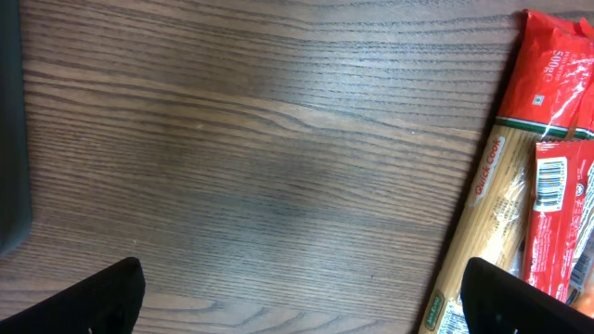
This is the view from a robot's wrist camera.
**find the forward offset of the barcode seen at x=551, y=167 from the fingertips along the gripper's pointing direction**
86 mm

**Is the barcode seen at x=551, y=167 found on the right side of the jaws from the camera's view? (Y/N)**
Y

